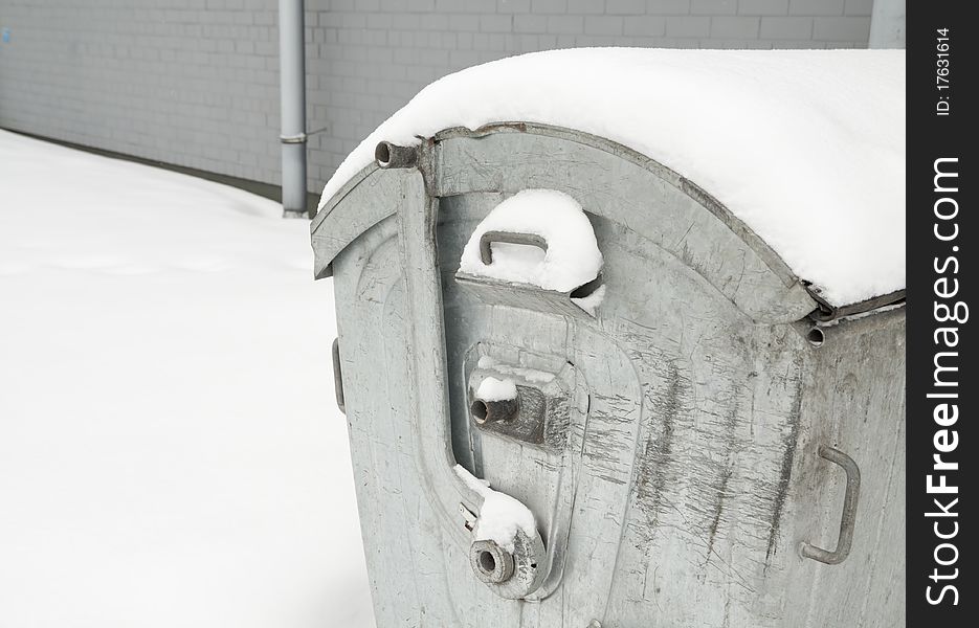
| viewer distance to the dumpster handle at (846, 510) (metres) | 2.3 |
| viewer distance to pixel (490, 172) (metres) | 2.7 |
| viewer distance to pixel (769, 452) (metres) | 2.4 |
